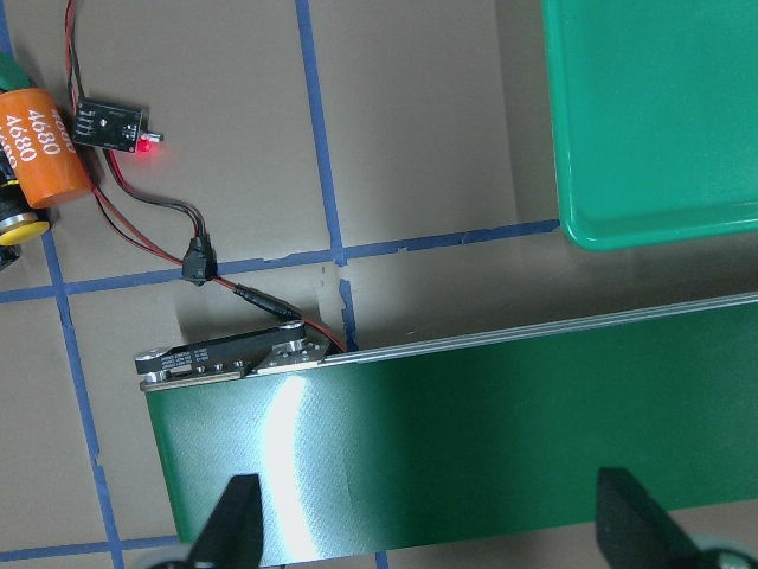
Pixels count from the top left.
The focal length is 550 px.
Query: The gripper should point straight at the orange cylinder. How far must it move in each in-plane direction in centimeters?
Result: 27.3 centimetres left, then 13.9 centimetres up
Query: Tell me whether the jaws would still fall short of the orange cylinder once pushed 20 centimetres along their axis.
Result: yes
